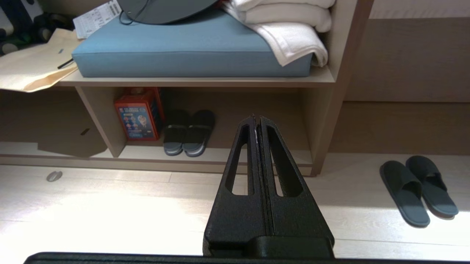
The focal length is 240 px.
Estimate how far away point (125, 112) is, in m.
0.947
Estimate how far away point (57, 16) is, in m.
1.015
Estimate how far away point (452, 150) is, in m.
1.023
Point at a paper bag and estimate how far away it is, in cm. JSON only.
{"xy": [30, 72], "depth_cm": 75.6}
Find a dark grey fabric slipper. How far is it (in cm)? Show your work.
Pixel: (402, 182)
Opposite edges: (390, 161), (426, 226)
Size in pixels = √((426 − 390)² + (226 − 161)²) = 74 px
Actual size ≈ 26.0 cm
Distance = focal length × actual size / size in pixels = 240 × 26.0 / 74 = 84.3 cm
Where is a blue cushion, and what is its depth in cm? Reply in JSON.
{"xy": [203, 47], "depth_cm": 68.8}
